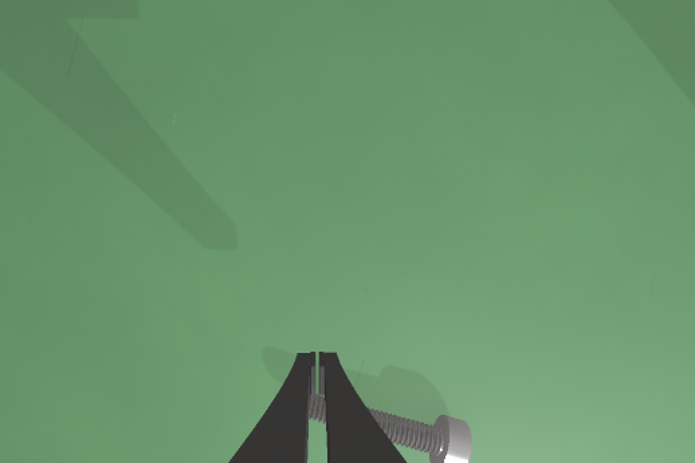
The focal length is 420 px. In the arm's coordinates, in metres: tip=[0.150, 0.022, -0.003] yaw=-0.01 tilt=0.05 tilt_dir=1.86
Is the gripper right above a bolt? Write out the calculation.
Bolt: pixel (435, 440)
Spot straight below the gripper: (318, 339)
Error right in the image ≈ 0.049 m
Error up in the image ≈ -0.040 m
Image right, in the arm's axes = (cos(yaw), sin(yaw)) = (cos(-0.01), sin(-0.01)) = (1.000, -0.010)
Image up, in the arm's axes = (-sin(yaw), cos(yaw)) = (0.010, 1.000)
Move = error right * image right + error up * image up = 0.049 * (1.000, -0.010) + (-0.040) * (0.010, 1.000) = (0.049, -0.040) m
Target = tip + move = (0.150, 0.022) + (0.049, -0.040) = (0.199, -0.018) m
Distance to move = sqrt(0.049^2 + (-0.040)^2) = 0.063 m
Lined up (within 0.02 m)? 0.063 >= 0.02, so no
